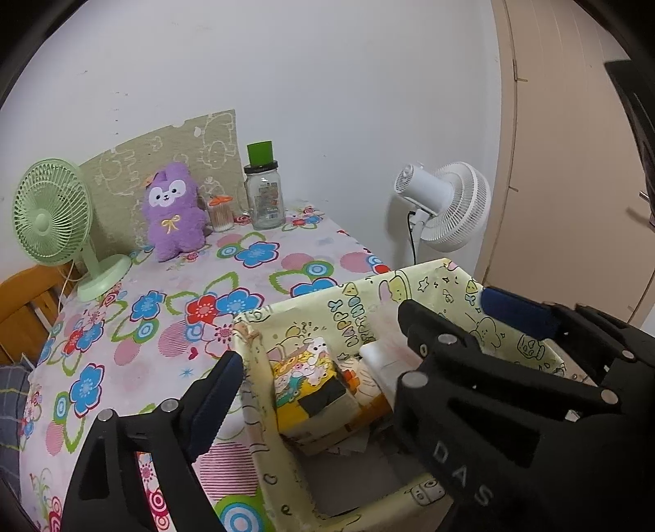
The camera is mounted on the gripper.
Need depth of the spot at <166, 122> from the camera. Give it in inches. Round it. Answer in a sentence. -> The distance from the camera to the spot at <166, 122> comes out to 16 in.
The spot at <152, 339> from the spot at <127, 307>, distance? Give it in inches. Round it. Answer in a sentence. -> The direct distance between the spot at <152, 339> and the spot at <127, 307> works out to 5 in.
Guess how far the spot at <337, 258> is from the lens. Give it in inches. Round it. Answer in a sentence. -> The spot at <337, 258> lies at roughly 16 in from the camera.
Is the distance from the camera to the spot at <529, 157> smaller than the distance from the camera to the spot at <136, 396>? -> No
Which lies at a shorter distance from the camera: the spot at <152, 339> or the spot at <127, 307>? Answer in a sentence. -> Between the spot at <127, 307> and the spot at <152, 339>, the nearer to the camera turns out to be the spot at <152, 339>.
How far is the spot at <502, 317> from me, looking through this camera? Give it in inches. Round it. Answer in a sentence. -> Measured from the camera, the spot at <502, 317> is 5 in away.
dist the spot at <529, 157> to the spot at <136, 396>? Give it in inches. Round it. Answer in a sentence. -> The actual distance between the spot at <529, 157> and the spot at <136, 396> is close to 52 in.
